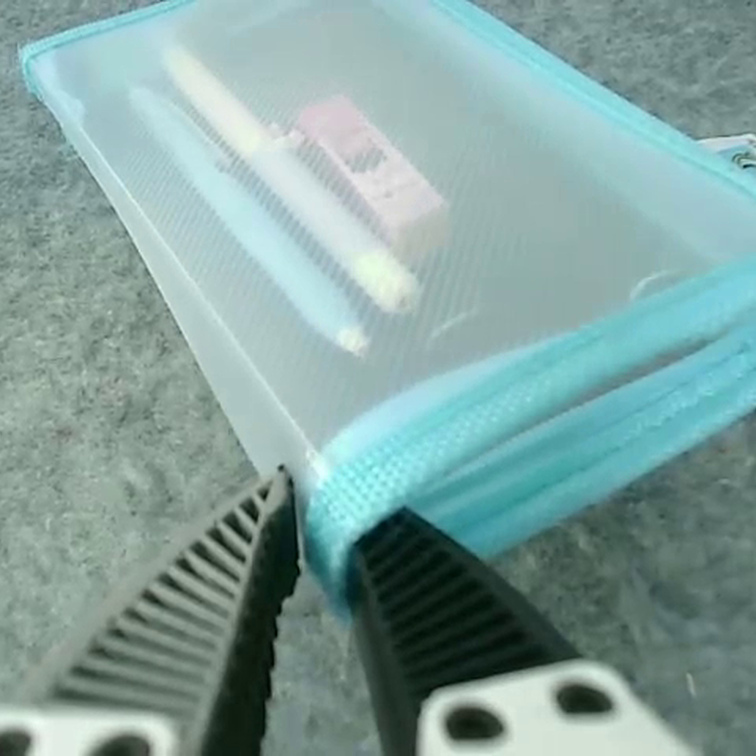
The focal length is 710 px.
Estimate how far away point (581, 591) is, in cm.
15.8
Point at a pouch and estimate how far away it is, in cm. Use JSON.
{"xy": [466, 292], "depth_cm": 17.4}
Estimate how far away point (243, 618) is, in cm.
9.2
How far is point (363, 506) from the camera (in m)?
0.118
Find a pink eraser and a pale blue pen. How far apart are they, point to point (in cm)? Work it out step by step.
Pink eraser: at (372, 174), depth: about 19.8 cm
Pale blue pen: at (309, 290), depth: about 17.9 cm
Offset in the image plane: about 3.9 cm
Depth offset = 19.8 - 17.9 = 1.9 cm
Distance = sqrt(offset in the image plane^2 + depth offset^2) = sqrt(3.9^2 + 1.9^2) = 4.3 cm
